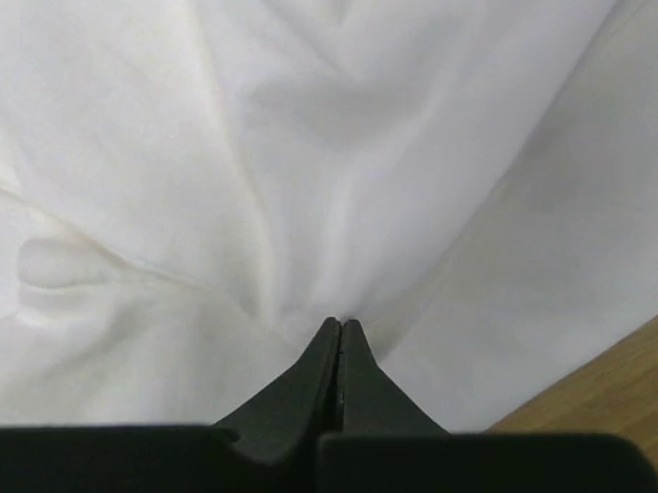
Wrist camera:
depth of the spot at pixel (591, 112)
[A] 16.2 cm
[B] 10.7 cm
A

Please report the distance between the lens and the spot at pixel (37, 336).
[A] 11.3 cm
[B] 23.3 cm
[C] 16.2 cm
C

Compute the norm of the vector from the spot at pixel (591, 112) to the spot at pixel (122, 9).
[A] 3.4 cm
[B] 6.8 cm
[C] 1.7 cm
[D] 13.5 cm
D

